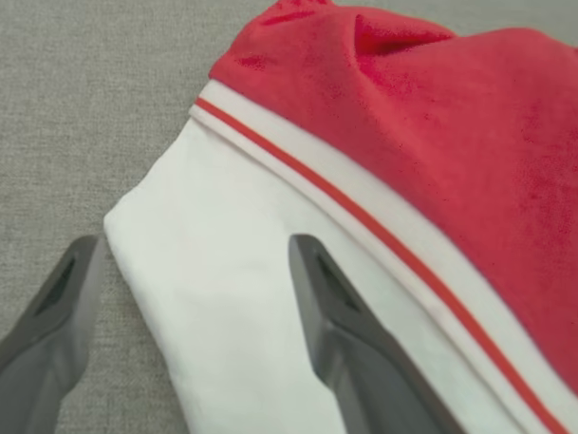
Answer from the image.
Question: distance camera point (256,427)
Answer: around 4.9 inches

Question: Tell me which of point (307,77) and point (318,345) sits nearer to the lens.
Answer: point (318,345)

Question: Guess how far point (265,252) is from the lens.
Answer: around 6.0 inches

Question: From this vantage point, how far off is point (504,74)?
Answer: around 6.5 inches

